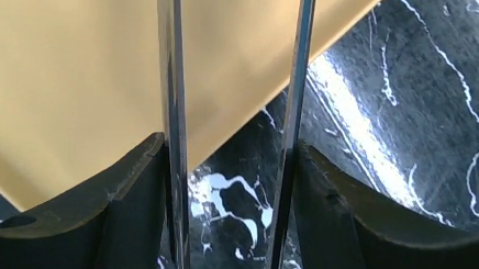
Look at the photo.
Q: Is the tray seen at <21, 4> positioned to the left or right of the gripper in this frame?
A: left
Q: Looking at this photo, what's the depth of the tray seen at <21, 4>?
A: about 18.2 cm
